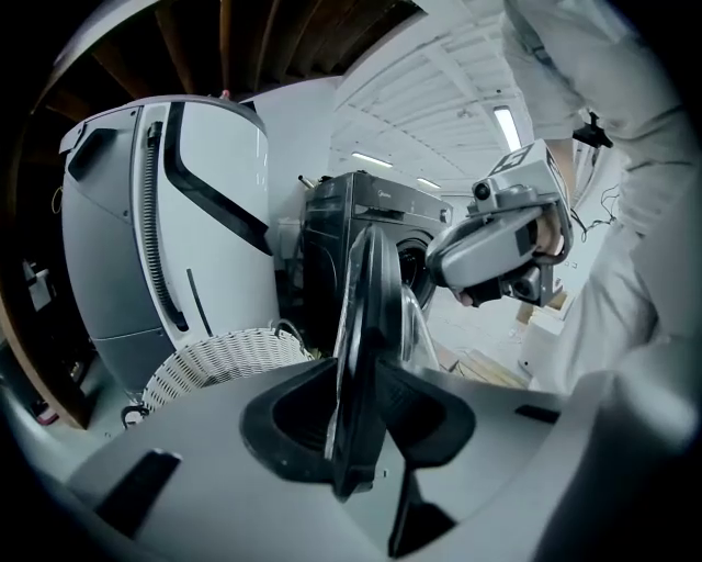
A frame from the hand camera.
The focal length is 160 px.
<question>camera to the washing machine at [378, 214] distance pls
In m, please. A rough figure will do.</question>
<answer>That's 0.5 meters.</answer>
<question>From this vantage point, how far off is pixel [340, 139]? In m, please. A rough figure will do.</question>
<answer>3.0 meters, roughly.</answer>
<question>Give me the range from the camera to pixel [398, 132]. In m, please. A rough figure will do.</question>
<answer>The camera is 2.5 meters from pixel [398, 132].</answer>
<question>Please give distance of pixel [445, 192] from the washing machine at [378, 214]. In m, please. A rough figure will do.</question>
<answer>About 6.4 meters apart.</answer>
<question>For pixel [344, 147] and pixel [215, 211], how much farther from the camera is the first? In m, please. A rough figure will do.</question>
<answer>by 3.1 meters</answer>
<question>Of pixel [445, 192] and pixel [351, 203], is the latter farther from the camera?</question>
<answer>no</answer>
